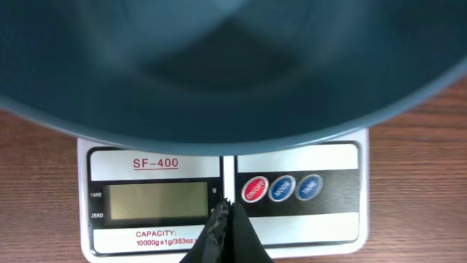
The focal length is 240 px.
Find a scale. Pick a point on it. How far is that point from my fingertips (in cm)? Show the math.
Where the fingertips would meet: at (231, 215), depth ≈ 9.5 cm
Scale: at (151, 193), depth ≈ 12.1 cm
Ahead = object depth - fingertip depth = 12.1 - 9.5 = 2.6 cm
Right of the fingertips ≈ -4.1 cm
Down from the fingertips ≈ -0.2 cm
Distance = √(ahead² + right² + down²) = √(2.6² + (-4.1)² + (-0.2)²) = 4.9 cm
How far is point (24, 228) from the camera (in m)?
0.133
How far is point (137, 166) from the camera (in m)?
0.120
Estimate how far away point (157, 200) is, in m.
0.121
